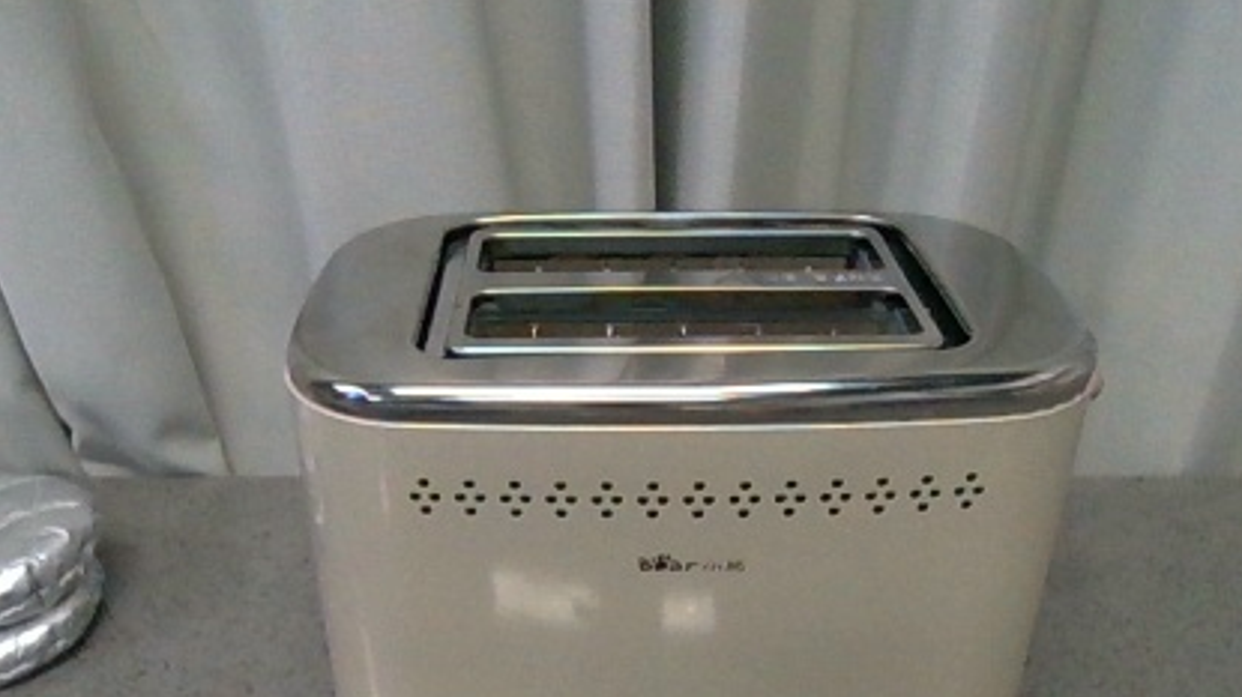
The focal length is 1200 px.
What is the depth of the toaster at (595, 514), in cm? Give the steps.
Real size ≈ 23.5 cm
Edge pixels: (309, 514), (1060, 514)
Size in pixels = 1060 - 309 = 751 px
Depth = focal length × real size / size in pixels = 1200 × 23.5 / 751 = 37.5 cm
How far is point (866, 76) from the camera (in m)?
0.591
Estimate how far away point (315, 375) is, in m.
0.351
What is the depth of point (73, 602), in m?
0.519
